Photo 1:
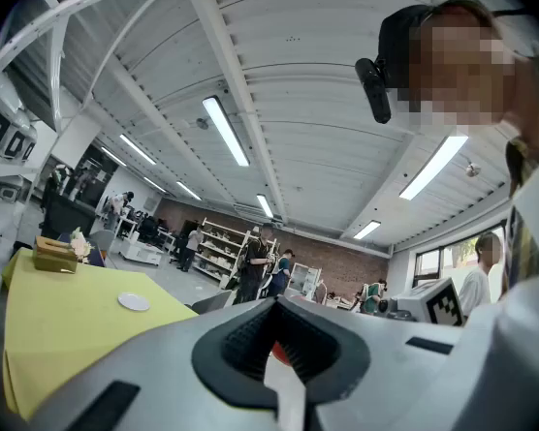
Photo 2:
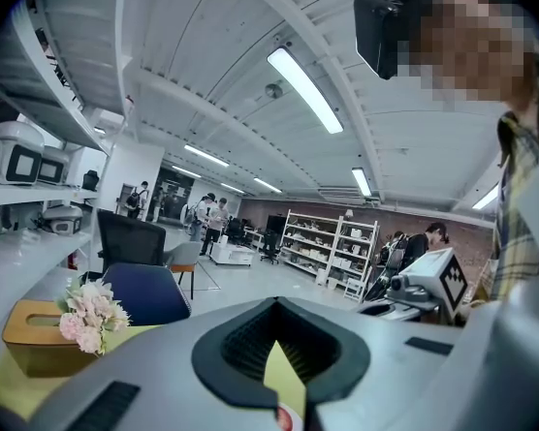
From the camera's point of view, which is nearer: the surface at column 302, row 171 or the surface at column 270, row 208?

the surface at column 302, row 171

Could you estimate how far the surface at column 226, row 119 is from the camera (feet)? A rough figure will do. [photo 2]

approximately 8 ft

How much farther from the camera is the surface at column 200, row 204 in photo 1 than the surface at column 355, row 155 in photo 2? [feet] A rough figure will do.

9 ft

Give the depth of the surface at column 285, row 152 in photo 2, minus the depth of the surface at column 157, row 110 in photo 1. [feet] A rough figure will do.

4 ft

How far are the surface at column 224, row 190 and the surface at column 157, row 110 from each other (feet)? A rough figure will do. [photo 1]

approximately 10 ft

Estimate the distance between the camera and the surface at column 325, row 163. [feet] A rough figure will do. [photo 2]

approximately 11 ft

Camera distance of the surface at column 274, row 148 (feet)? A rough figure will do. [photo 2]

approximately 11 ft

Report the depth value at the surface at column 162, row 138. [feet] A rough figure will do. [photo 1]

approximately 10 ft

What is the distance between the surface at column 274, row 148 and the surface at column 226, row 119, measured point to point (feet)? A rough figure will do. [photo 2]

approximately 4 ft

